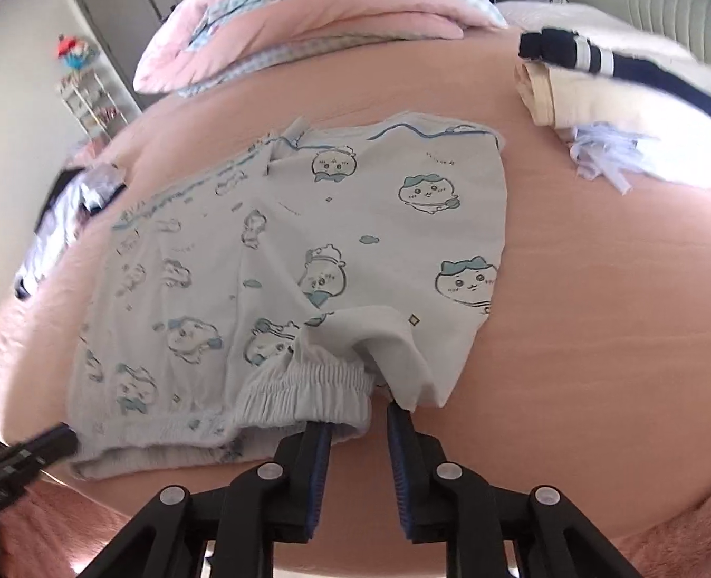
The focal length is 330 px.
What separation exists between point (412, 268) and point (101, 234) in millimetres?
513

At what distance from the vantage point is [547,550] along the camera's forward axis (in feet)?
0.141

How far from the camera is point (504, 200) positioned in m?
0.208

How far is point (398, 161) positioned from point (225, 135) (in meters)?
0.358

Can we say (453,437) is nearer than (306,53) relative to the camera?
Yes

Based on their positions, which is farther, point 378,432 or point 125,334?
point 125,334

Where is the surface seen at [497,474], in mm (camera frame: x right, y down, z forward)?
(65, 82, 121)

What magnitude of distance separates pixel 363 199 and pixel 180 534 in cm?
22.3

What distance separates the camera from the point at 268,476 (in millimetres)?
72

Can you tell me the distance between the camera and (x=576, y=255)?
17.8cm

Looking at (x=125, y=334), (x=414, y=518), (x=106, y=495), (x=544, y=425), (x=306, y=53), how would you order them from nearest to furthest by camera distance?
(x=414, y=518), (x=544, y=425), (x=106, y=495), (x=125, y=334), (x=306, y=53)

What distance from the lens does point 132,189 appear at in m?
0.485

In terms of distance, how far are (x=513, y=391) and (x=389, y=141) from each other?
0.217 meters

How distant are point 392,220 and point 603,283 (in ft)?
0.473

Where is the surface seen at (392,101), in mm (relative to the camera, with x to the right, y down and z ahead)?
(46, -243, 371)

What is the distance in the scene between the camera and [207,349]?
0.625 ft

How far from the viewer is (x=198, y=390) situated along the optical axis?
0.177 m

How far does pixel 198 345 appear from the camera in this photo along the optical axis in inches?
7.66

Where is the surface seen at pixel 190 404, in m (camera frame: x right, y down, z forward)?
(-0.102, 0.068, 0.174)

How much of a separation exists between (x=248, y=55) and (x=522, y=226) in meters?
0.916

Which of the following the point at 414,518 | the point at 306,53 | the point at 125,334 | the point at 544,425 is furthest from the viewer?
the point at 306,53

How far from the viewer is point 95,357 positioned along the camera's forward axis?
0.228 m

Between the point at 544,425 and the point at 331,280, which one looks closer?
the point at 544,425
